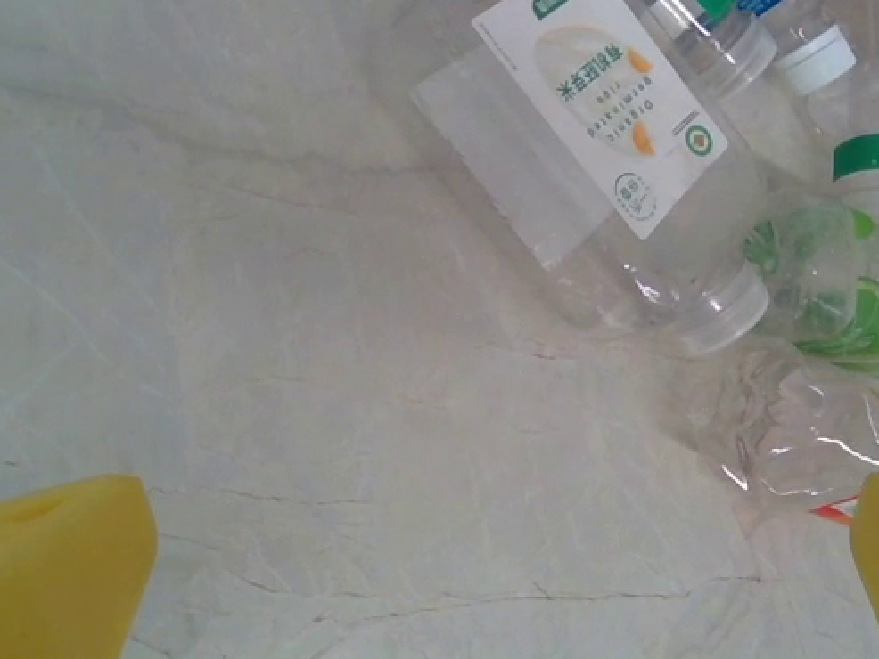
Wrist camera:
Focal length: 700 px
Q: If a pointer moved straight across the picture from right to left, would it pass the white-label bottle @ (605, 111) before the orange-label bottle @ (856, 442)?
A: no
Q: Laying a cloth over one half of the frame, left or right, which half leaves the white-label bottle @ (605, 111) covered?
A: right
